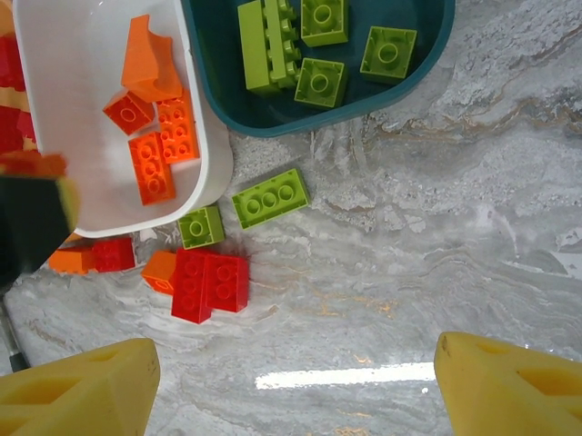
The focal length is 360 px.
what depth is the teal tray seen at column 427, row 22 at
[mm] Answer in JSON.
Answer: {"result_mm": 240}
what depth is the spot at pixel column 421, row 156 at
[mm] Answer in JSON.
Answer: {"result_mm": 262}
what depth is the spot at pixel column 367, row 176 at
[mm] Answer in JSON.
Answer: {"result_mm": 277}
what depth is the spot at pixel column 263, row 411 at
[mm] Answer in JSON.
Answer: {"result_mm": 325}
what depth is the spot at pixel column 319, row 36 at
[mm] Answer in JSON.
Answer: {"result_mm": 258}
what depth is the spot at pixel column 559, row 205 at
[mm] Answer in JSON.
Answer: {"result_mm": 234}
